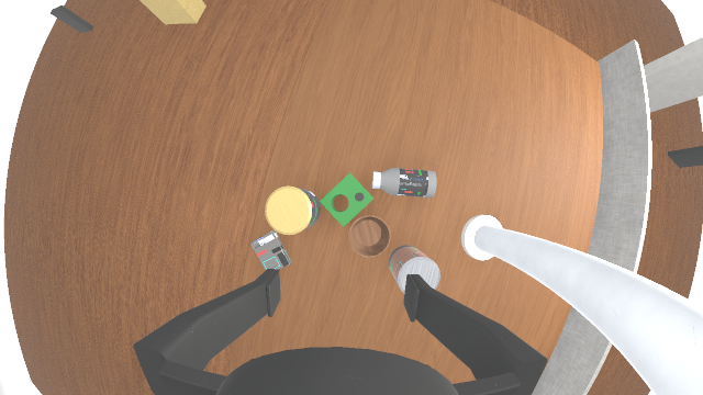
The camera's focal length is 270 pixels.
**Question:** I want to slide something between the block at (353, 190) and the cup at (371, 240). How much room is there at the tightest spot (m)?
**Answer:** 0.007 m

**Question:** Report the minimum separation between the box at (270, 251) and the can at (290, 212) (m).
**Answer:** 0.030 m

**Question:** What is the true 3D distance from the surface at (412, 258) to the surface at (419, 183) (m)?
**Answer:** 0.136 m

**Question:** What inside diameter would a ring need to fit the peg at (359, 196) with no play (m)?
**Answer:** 0.015 m

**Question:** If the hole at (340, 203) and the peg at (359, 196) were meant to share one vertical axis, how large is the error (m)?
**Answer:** 0.034 m

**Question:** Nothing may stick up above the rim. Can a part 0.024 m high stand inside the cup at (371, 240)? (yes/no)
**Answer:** yes

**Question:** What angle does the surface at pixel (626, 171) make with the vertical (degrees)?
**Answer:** 0°

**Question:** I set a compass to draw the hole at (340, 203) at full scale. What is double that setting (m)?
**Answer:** 0.030 m

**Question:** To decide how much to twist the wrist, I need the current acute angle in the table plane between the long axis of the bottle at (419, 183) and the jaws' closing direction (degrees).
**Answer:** 1°

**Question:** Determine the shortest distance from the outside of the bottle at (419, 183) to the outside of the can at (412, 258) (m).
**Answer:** 0.091 m

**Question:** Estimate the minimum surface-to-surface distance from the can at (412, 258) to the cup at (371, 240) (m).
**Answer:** 0.023 m

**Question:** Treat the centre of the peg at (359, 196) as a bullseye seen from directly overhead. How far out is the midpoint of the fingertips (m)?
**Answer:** 0.054 m

